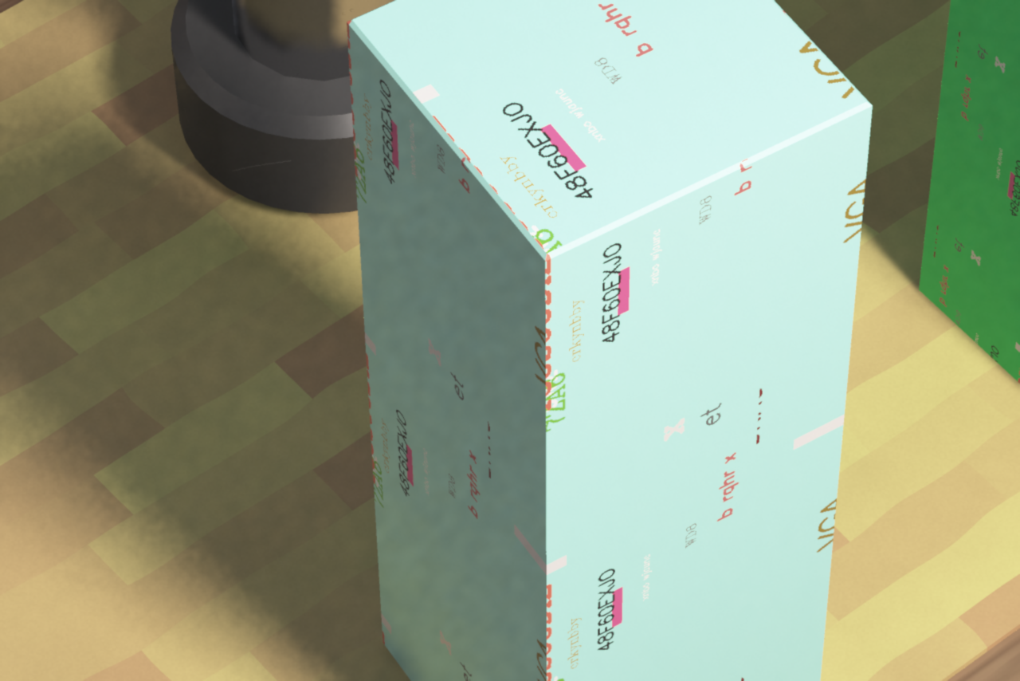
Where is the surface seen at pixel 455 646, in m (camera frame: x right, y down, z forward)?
(-0.012, 0.066, 0.843)

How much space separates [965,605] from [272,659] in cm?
15.9

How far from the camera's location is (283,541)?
0.910m

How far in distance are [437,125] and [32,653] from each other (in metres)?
0.226

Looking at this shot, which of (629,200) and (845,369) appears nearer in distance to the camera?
(629,200)

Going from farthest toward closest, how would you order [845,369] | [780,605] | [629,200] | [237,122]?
[237,122] > [780,605] > [845,369] > [629,200]

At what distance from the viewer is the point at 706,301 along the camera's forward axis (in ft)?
2.410

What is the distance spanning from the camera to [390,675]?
885 millimetres

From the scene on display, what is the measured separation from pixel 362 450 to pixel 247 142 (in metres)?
0.085

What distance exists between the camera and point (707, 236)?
72.0 cm

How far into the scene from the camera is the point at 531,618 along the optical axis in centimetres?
78.9

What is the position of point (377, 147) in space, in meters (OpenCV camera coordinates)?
(-0.025, -0.037, 0.751)

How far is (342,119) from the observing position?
3.112 feet

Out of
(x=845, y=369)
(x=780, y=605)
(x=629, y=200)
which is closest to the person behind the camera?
(x=629, y=200)

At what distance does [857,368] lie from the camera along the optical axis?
0.942 metres

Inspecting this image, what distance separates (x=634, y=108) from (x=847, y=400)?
230 millimetres

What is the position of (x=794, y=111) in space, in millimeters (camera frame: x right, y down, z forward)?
(52, -42, 719)

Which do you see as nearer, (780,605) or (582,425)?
(582,425)

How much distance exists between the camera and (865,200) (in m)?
0.976

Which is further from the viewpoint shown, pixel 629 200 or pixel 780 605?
pixel 780 605

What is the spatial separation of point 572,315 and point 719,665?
0.144 metres

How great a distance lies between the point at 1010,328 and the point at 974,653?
0.085m

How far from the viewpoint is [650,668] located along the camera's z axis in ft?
2.682
